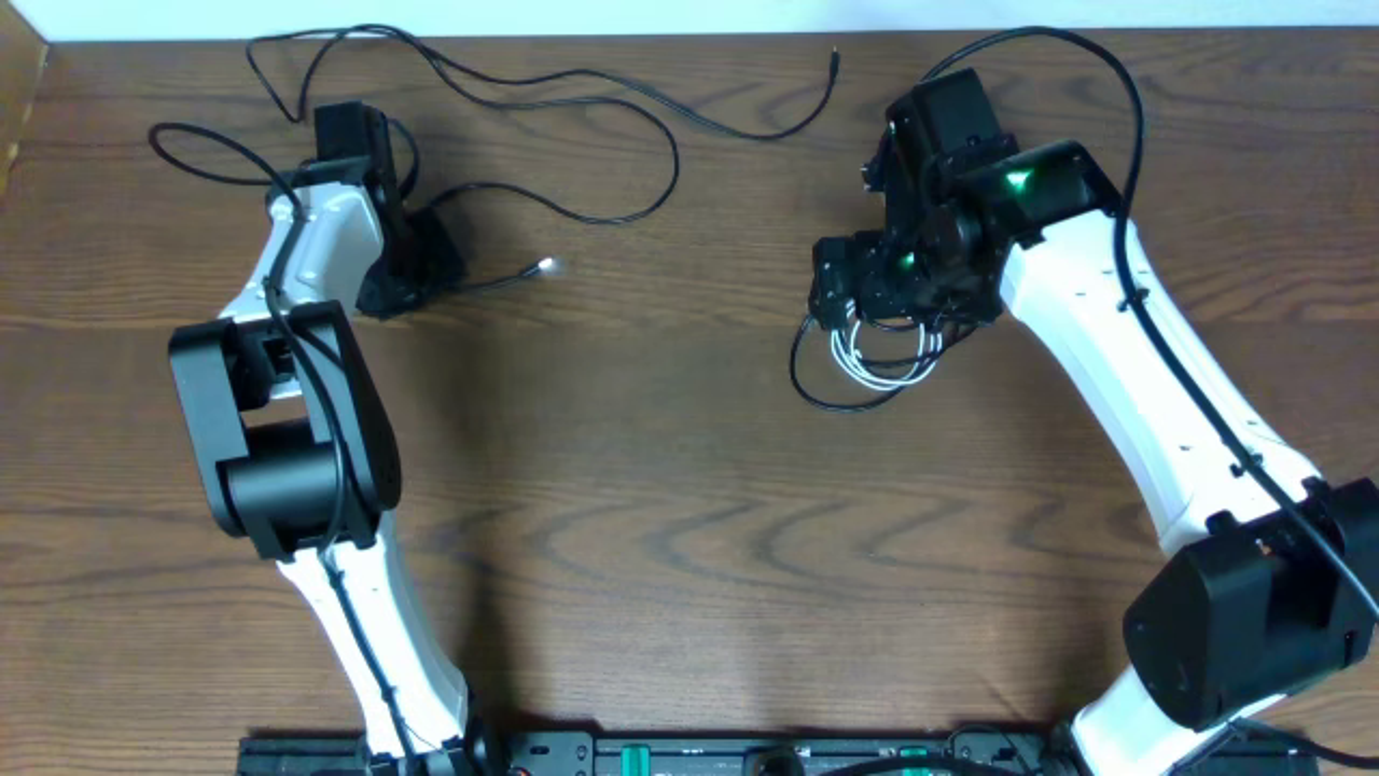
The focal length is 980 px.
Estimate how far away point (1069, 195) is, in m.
0.53
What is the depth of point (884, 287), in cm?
70.6
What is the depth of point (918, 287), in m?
0.68
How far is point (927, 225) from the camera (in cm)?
66.1
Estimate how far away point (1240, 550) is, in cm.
42.1
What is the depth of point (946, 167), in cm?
59.6
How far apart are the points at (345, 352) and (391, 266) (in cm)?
29.2
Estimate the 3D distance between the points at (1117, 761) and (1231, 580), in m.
0.28
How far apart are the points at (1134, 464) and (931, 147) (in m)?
0.24
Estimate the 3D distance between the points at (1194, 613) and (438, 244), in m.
0.68
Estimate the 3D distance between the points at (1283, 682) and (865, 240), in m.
0.38
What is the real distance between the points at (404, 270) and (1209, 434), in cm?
63.3
